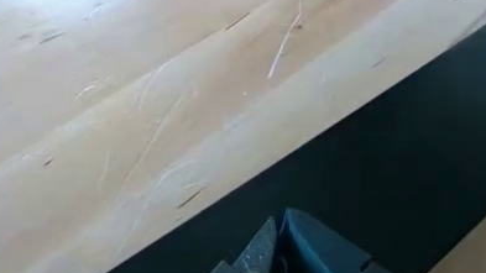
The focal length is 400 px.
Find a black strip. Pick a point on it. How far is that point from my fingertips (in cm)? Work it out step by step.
Where the fingertips would meet: pixel (279, 229), depth ≈ 11.0 cm
Black strip: pixel (406, 173), depth ≈ 15.3 cm
Ahead = object depth - fingertip depth = 15.3 - 11.0 = 4.3 cm
Right of the fingertips ≈ 5.3 cm
Down from the fingertips ≈ -1.4 cm
Total distance = √(ahead² + right² + down²) = √(4.3² + 5.3² + (-1.4)²) = 7.0 cm
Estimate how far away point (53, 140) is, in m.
0.153
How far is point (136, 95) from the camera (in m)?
0.158
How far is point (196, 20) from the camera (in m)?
0.182
